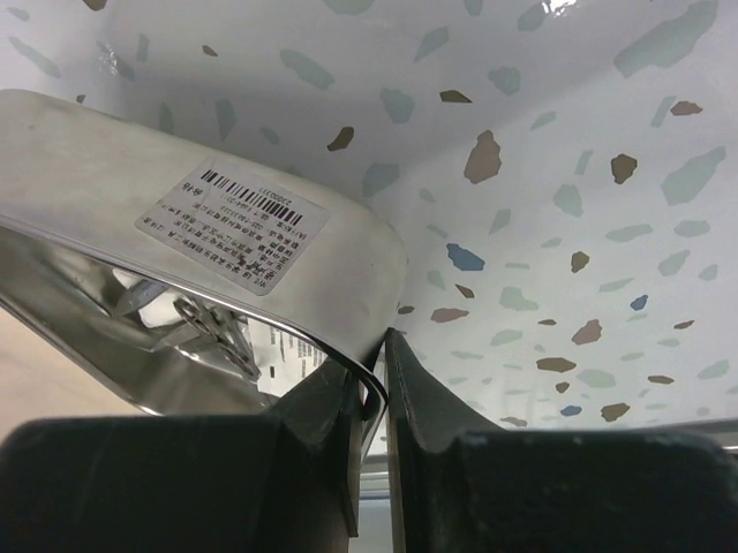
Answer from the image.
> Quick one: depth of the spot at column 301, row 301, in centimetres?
approx. 11.4 cm
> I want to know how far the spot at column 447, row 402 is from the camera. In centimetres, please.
approx. 8.6 cm
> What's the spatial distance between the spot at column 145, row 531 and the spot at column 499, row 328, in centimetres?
approx. 23.0 cm
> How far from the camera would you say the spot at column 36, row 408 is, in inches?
approx. 18.8 in
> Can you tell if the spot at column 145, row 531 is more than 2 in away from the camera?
nope
